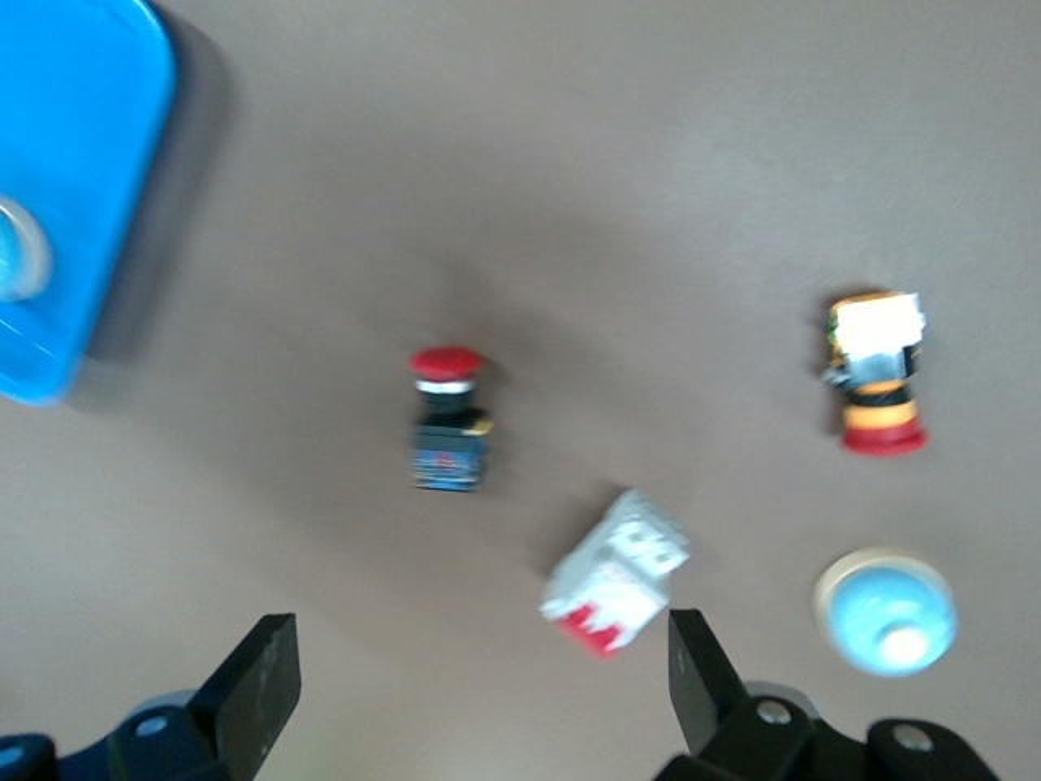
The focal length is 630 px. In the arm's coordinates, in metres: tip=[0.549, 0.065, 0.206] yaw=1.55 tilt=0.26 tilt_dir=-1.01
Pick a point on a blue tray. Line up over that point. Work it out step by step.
Blue tray: pixel (88, 74)
Going straight down, the gripper lands at: (580, 406)
Gap right in the image ≈ -0.287 m
Gap up in the image ≈ 0.188 m
Image right, in the arm's axes = (cos(yaw), sin(yaw)) = (cos(1.55), sin(1.55)) = (0.021, 1.000)
Image up, in the arm's axes = (-sin(yaw), cos(yaw)) = (-1.000, 0.021)
Move = gap right × image right + gap up × image up = -0.287 × (0.021, 1.000) + 0.188 × (-1.000, 0.021) = (-0.194, -0.283) m
Goal = tip + move = (0.549, 0.065) + (-0.194, -0.283) = (0.355, -0.218) m
Length of the move = √((-0.194)² + (-0.283)²) = 0.343 m
Lined up before moving (within 0.02 m)? 0.343 ≥ 0.02, so no
